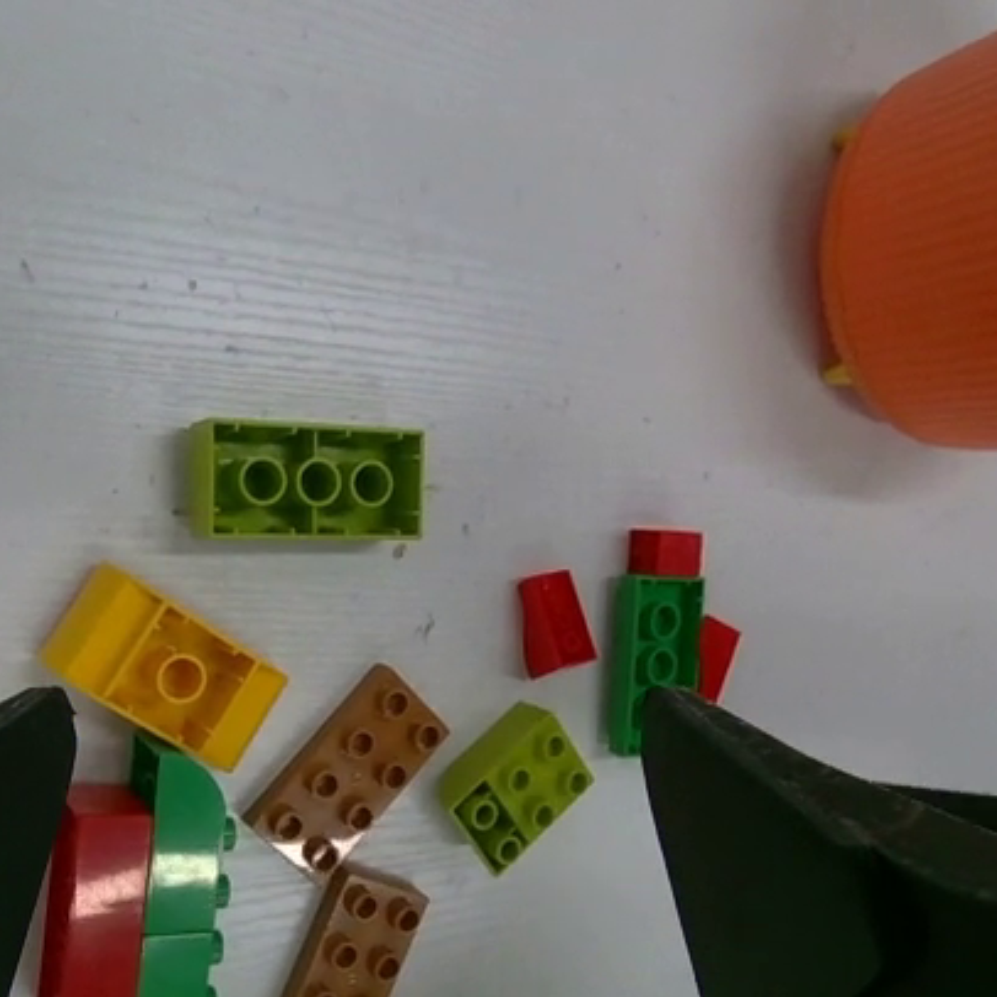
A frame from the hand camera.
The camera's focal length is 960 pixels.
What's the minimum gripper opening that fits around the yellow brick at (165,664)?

around 3.3 centimetres

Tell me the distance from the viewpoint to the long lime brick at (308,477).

around 27.6 centimetres

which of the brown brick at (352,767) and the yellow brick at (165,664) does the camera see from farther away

the brown brick

